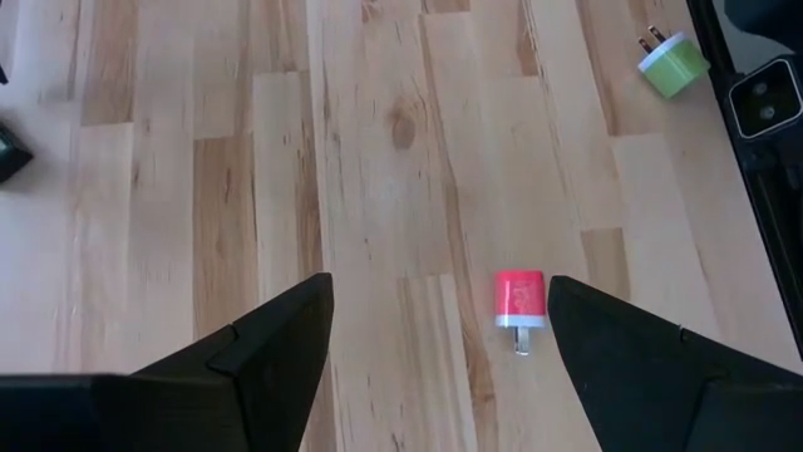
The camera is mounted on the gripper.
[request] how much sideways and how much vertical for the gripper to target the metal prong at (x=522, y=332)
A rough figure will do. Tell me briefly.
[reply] Move 63mm to the right and 90mm down.
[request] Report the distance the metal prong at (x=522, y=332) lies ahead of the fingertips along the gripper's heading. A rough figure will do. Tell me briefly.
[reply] Around 118mm to go.
